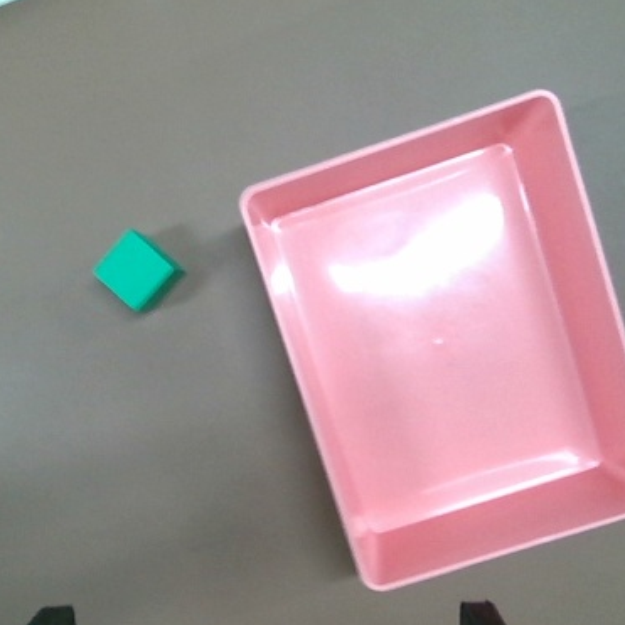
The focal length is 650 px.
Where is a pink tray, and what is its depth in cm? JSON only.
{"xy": [443, 349], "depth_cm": 58.0}
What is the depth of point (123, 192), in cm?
57.9
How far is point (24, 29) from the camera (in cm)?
56.8
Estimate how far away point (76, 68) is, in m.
0.57
